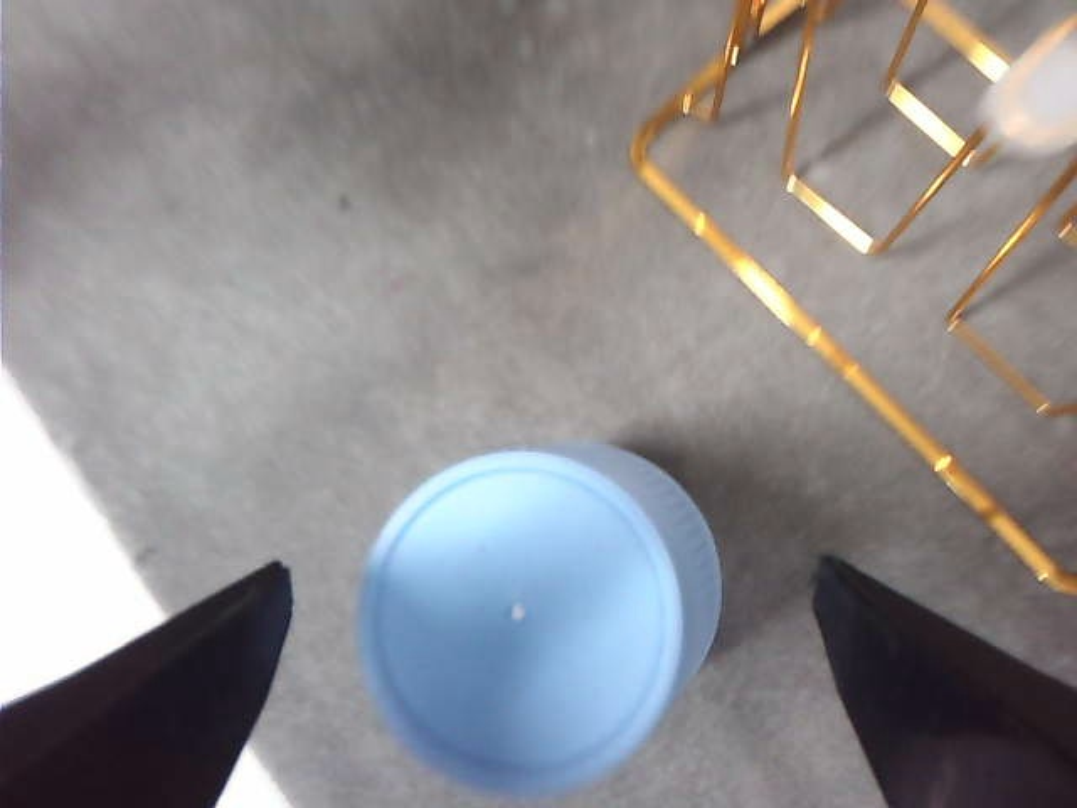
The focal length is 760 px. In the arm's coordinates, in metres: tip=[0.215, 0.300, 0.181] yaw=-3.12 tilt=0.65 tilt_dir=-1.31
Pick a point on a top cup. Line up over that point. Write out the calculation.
Top cup: at (520, 615)
Going straight down, the gripper lands at: (570, 585)
Offset right in the picture ~ -0.009 m
Offset up in the picture ~ -0.005 m
Picture right, in the arm's axes = (cos(yaw), sin(yaw)) = (cos(-3.12), sin(-3.12)) = (-1.000, -0.022)
Picture up, in the arm's axes = (-sin(yaw), cos(yaw)) = (0.022, -1.000)
Move = offset right * picture right + offset up * picture up = -0.009 * (-1.000, -0.022) + (-0.005) * (0.022, -1.000) = (0.009, 0.005) m
Goal = tip + move = (0.215, 0.300) + (0.009, 0.005) = (0.224, 0.305) m
Length of the move = sqrt(0.009**2 + 0.005**2) = 0.010 m
Lined up already (within 0.02 m)? 0.010 < 0.02, so yes
